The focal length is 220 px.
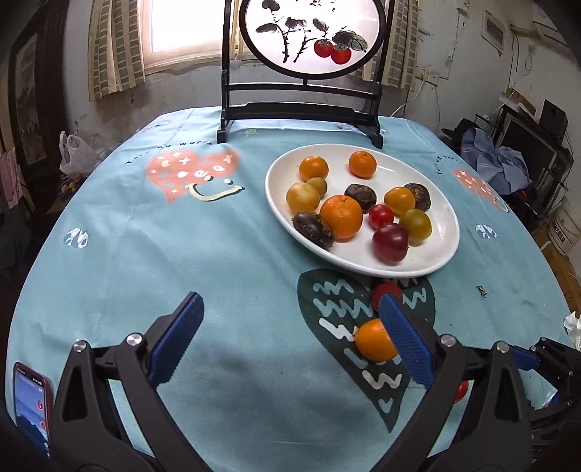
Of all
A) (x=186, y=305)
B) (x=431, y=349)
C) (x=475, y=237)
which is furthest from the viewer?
(x=475, y=237)

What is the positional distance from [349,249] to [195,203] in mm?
194

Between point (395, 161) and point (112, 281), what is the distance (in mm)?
432

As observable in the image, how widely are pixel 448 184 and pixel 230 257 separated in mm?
411

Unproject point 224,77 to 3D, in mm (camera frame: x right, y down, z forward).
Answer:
(-134, -309, 361)

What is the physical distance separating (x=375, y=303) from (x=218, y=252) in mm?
157

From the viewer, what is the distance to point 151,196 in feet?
0.859

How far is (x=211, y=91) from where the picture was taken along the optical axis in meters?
0.894

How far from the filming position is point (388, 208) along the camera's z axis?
0.782 ft

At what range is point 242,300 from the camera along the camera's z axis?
18.5cm

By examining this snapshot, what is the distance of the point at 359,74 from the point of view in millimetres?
796

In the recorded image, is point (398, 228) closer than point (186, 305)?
No

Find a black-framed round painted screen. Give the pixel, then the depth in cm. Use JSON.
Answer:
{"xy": [301, 109], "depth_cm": 45.4}

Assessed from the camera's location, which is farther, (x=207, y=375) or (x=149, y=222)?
(x=149, y=222)

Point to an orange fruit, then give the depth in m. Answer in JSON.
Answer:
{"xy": [374, 341], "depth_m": 0.141}

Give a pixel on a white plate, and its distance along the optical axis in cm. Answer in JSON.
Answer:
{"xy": [441, 260], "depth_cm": 18.7}

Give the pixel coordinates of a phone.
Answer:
(31, 407)

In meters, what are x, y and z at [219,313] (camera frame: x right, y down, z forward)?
(-0.060, 0.070, 0.173)

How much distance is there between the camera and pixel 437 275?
0.214 metres

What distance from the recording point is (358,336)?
154mm

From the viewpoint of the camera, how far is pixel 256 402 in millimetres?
125
